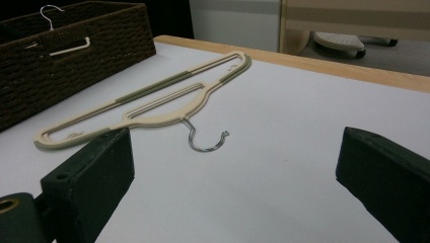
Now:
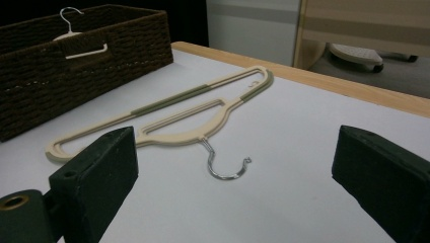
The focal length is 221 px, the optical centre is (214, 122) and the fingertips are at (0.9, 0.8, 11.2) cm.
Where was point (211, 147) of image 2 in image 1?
[192, 125]
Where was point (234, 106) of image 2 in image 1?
[214, 88]
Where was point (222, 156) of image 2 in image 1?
[202, 132]
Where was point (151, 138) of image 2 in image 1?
[135, 121]
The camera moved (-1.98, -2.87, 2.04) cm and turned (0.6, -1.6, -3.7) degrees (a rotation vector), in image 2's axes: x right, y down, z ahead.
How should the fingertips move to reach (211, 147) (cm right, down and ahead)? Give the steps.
In image 1: (192, 125)
Lens distortion: small
With the camera's turn undone = (192, 125) rotated by (-0.6, 1.6, 3.7) degrees = (198, 126)
Shift in y = 126 - 147 = -21 px
Pixels from centre = 126 - 122 = 4 px
Depth = (focal length · move down - pixels from centre · move ahead) / shift = (221 · (-2.87) - 4 · 2.04) / (-21) = (-634.27 - 8.16) / (-21) = -642.43 / (-21) = 30.6 cm
Right of the camera = (x - centre x) · depth / focal length = (211 - 214) · 30.6 / 221 = -0.4 cm
Down from the camera = (y - centre y) · depth / focal length = (147 - 122) · 30.6 / 221 = 3.5 cm
From the fingertips = (right, down, depth) - fingertips = (-0.4, 3.5, 30.6) - (0.9, 0.8, 11.2) = (-1.3, 2.7, 19.4) cm
Between the fingers? no
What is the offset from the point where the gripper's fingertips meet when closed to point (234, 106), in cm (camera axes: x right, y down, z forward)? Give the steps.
In image 1: (214, 88)
Lens distortion: small
With the camera's turn undone = (214, 88) rotated by (-0.6, 1.6, 3.7) degrees = (222, 91)
Shift in y = 91 - 106 = -15 px
Pixels from centre = 91 - 122 = -31 px
Depth = (focal length · move down - pixels from centre · move ahead) / shift = (221 · (-2.87) - (-31) · 2.04) / (-15) = (-634.27 - (-63.24)) / (-15) = -571.03 / (-15) = 38.1 cm
Right of the camera ≈ 3.6 cm
Down from the camera ≈ -2.6 cm
From the fingertips = (right, down, depth) - fingertips = (3.6, -2.6, 38.1) - (0.9, 0.8, 11.2) = (2.7, -3.4, 26.9) cm
Between the fingers? no
